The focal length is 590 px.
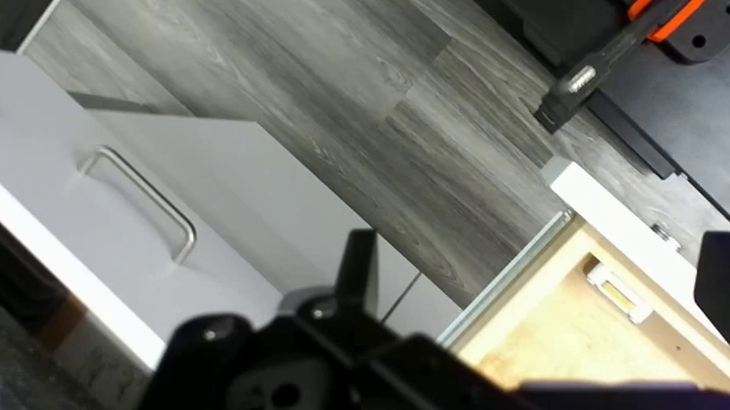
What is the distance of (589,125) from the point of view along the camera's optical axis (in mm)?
1066

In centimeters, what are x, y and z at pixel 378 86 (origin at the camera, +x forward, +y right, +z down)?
(117.3, 2.8, -23.5)

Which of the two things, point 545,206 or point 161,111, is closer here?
point 545,206

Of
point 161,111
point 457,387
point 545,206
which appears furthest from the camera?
point 161,111

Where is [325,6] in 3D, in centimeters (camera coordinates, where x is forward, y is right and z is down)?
(118.8, -7.8, -39.8)

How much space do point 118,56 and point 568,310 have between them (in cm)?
120.8

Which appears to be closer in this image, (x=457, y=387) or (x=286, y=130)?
(x=457, y=387)

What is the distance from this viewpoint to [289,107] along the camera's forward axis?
1.233 metres

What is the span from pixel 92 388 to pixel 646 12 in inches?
18.85

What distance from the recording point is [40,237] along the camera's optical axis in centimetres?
39.9

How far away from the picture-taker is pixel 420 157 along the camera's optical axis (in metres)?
1.166

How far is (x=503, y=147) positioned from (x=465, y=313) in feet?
2.448

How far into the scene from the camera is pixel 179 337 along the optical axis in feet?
0.363

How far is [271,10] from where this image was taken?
4.007 feet

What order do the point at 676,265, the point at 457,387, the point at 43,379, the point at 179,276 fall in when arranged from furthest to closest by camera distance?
the point at 179,276
the point at 43,379
the point at 676,265
the point at 457,387

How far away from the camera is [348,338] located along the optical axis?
10.7cm

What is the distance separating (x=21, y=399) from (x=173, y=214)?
157 millimetres

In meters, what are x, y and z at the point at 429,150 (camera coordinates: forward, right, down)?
(1.159, 0.128, -0.108)

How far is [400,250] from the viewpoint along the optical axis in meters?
1.201

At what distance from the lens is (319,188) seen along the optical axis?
107.4 centimetres

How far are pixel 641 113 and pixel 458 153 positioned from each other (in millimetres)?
788

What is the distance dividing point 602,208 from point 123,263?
1.026ft

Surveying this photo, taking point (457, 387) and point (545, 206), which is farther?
point (545, 206)
